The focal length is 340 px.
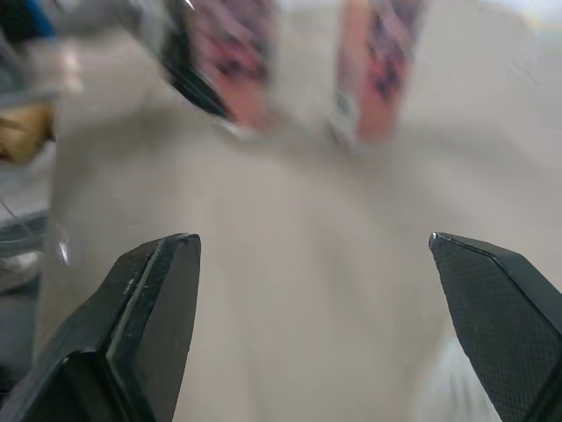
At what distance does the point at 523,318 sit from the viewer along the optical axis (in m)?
0.064

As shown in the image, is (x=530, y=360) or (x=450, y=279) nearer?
(x=530, y=360)

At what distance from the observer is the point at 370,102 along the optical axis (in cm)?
30.9

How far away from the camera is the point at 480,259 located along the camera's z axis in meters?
0.078

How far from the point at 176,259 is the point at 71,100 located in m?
0.416

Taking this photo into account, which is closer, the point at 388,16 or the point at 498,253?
the point at 498,253

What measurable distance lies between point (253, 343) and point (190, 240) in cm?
14.1

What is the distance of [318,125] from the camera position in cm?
36.9

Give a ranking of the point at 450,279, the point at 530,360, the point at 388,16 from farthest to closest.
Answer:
the point at 388,16
the point at 450,279
the point at 530,360

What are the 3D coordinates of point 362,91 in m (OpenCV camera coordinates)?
(0.070, -0.106, 0.304)

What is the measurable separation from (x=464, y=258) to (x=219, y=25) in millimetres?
255

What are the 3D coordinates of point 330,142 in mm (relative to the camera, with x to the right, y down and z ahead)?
(48, -69, 349)

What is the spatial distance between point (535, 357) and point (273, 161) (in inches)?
11.08

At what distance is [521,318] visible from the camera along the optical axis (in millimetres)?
64

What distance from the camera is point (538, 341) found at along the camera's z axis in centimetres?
6.0

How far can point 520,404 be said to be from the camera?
64 mm

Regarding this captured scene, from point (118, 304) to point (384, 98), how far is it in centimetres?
29.5

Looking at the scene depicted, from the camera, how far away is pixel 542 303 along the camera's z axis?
62 millimetres

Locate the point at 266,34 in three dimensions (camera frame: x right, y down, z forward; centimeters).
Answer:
(-1.4, -14.9, 28.8)

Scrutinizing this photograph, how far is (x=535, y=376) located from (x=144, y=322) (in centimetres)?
7.0

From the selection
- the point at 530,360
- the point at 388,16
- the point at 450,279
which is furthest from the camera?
the point at 388,16

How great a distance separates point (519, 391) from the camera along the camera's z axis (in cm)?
6.5

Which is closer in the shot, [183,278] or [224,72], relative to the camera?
[183,278]
